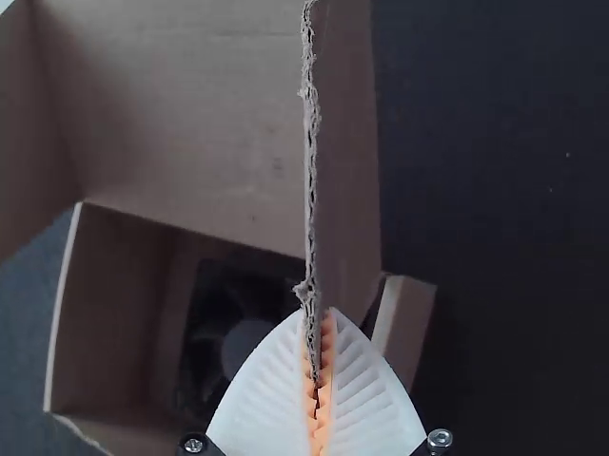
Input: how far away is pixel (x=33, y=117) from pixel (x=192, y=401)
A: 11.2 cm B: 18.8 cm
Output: B
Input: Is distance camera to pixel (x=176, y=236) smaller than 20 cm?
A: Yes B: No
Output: B
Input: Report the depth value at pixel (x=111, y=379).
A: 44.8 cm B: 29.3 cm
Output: B
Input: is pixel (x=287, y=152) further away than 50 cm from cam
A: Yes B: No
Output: B
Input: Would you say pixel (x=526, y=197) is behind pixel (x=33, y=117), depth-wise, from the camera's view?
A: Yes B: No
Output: A
